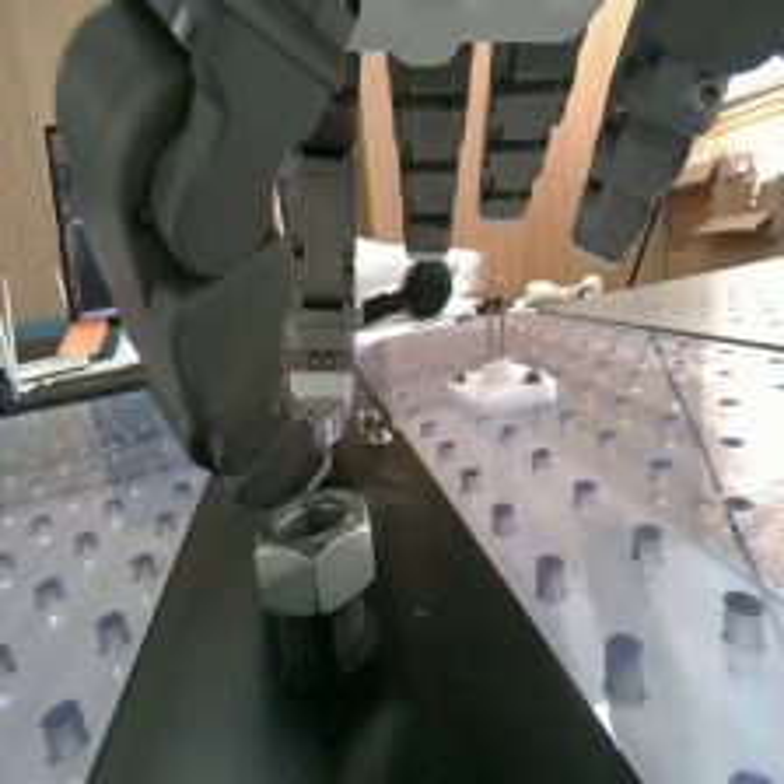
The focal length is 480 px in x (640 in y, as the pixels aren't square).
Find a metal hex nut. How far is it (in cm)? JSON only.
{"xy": [313, 554], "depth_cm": 7.1}
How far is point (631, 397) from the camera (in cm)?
19.2
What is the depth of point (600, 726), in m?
0.063
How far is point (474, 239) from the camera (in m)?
2.627
